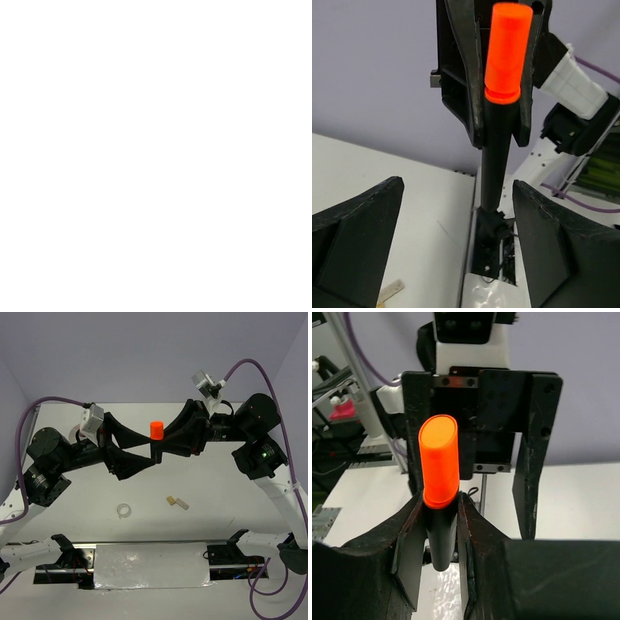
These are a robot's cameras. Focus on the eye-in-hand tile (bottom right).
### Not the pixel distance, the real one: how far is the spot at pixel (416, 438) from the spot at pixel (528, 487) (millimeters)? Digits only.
92

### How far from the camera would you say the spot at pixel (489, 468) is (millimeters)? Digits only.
240

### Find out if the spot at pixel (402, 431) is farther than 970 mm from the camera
no

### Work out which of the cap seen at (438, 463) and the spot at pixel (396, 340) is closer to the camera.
cap seen at (438, 463)

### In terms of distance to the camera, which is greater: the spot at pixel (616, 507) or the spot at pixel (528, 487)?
spot at pixel (616, 507)

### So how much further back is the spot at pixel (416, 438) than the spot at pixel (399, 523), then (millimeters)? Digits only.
101

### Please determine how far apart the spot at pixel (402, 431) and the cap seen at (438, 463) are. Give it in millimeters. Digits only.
485

